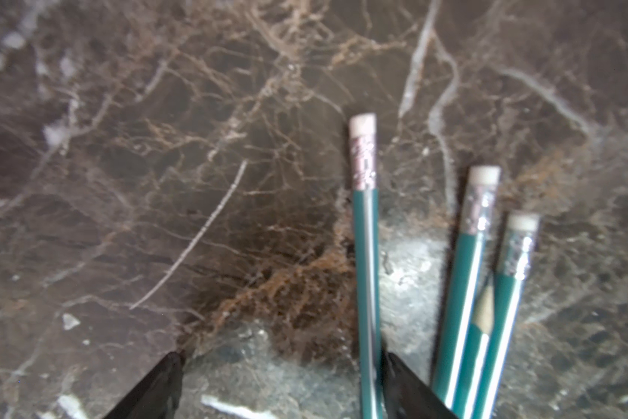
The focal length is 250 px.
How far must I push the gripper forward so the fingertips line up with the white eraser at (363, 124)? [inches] approximately 0.6 inches
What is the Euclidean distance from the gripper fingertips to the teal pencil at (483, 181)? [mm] approximately 89 millimetres
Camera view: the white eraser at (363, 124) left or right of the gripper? right
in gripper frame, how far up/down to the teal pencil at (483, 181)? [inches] up 2.6 inches
